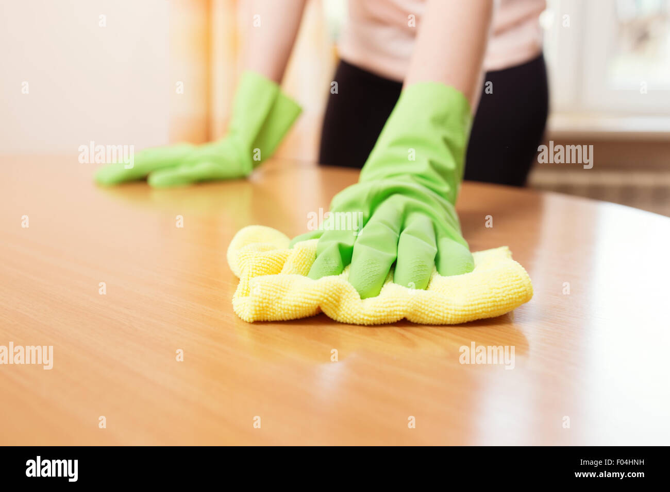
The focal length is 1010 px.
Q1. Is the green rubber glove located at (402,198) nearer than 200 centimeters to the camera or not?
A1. yes

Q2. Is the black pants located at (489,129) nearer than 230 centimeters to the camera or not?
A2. yes

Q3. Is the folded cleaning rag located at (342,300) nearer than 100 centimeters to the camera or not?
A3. yes

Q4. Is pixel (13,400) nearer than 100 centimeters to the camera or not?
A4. yes

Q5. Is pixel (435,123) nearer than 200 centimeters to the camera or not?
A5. yes

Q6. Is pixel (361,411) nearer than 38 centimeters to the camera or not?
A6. no

